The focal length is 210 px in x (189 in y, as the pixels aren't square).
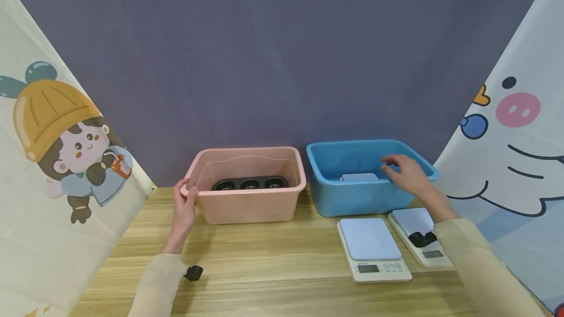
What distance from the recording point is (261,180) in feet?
2.345

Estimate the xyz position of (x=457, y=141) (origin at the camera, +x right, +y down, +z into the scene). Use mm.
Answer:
(538, -59, 625)

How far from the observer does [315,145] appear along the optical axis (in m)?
0.660

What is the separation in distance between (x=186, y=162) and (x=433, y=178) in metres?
0.734

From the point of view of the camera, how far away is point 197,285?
476 mm

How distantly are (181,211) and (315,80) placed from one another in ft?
1.579

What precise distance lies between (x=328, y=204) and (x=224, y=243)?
0.317m

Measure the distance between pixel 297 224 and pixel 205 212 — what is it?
26.8 cm

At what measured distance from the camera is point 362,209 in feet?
2.089

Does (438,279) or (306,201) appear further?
(306,201)

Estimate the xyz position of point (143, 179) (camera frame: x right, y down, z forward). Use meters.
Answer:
(-0.465, 0.078, 0.703)

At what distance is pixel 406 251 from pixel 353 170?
12.28 inches

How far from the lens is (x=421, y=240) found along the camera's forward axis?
0.403 meters

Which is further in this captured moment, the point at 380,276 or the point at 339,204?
the point at 339,204

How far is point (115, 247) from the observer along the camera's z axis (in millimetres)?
551

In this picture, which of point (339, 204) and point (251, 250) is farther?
point (339, 204)

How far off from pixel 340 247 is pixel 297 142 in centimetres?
35.8

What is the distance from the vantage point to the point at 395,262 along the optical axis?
501mm

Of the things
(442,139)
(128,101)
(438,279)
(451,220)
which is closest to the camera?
(451,220)

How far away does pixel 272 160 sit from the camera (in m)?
0.690

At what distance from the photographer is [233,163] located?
684 millimetres

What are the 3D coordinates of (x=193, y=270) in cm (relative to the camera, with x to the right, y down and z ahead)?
(-18.6, 26.9, 44.5)

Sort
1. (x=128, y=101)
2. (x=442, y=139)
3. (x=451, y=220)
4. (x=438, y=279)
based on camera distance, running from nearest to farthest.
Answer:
(x=451, y=220) < (x=438, y=279) < (x=128, y=101) < (x=442, y=139)
